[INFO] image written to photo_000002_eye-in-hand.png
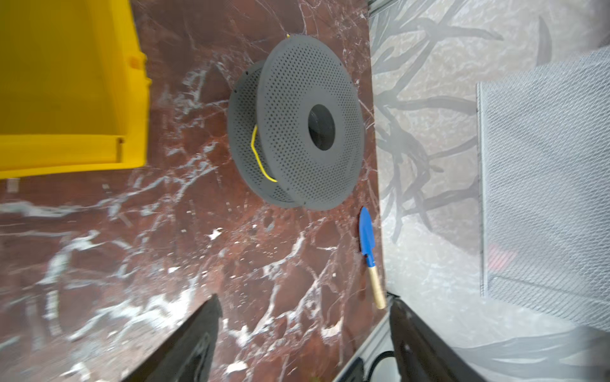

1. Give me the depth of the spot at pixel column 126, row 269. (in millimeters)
approx. 190 millimeters
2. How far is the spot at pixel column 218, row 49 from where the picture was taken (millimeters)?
approx. 248 millimeters
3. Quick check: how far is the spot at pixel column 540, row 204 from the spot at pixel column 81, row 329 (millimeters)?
approx. 614 millimeters
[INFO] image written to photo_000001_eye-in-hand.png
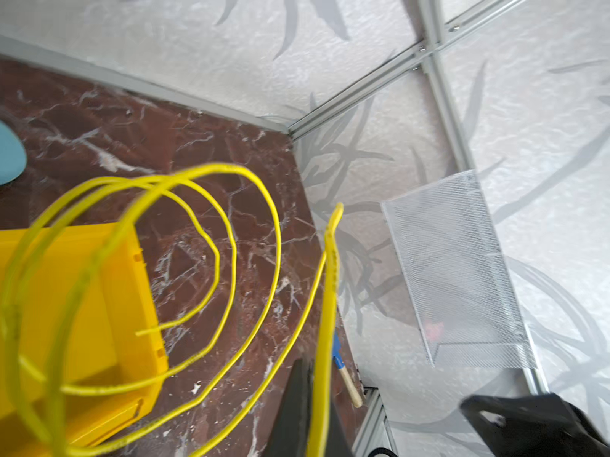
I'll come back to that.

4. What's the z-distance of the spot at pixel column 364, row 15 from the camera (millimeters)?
approx. 437 millimeters
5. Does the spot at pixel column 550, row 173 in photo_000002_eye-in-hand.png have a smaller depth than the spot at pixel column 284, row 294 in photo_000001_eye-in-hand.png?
yes
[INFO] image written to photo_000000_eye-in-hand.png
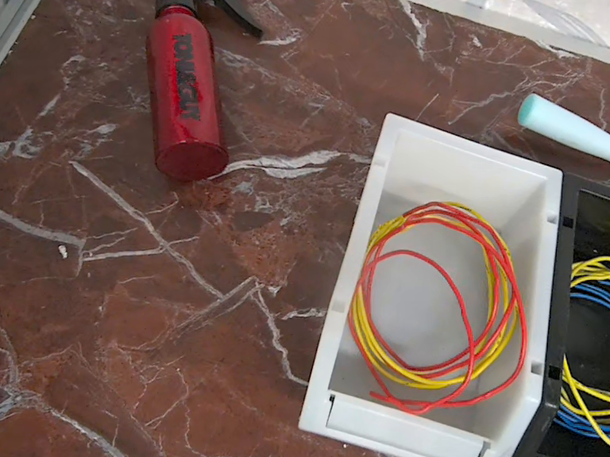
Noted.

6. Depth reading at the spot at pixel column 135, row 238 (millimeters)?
approx. 381 millimeters
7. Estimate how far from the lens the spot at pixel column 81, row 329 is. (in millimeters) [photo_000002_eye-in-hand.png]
approx. 170 millimeters
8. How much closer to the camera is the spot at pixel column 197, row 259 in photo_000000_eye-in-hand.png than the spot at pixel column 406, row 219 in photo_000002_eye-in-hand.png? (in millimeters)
188 millimeters
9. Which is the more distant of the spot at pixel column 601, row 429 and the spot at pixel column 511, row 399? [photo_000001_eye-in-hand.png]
the spot at pixel column 601, row 429
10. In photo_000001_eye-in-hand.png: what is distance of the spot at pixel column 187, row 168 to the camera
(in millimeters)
approx. 414 millimeters
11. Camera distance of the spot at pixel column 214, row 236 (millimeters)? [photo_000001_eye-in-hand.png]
approx. 421 millimeters
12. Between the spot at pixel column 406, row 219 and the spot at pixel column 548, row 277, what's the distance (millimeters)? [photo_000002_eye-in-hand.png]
approx. 258 millimeters
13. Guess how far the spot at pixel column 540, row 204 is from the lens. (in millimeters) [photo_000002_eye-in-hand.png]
approx. 360 millimeters
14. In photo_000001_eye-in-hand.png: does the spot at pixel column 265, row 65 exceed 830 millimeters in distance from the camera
no
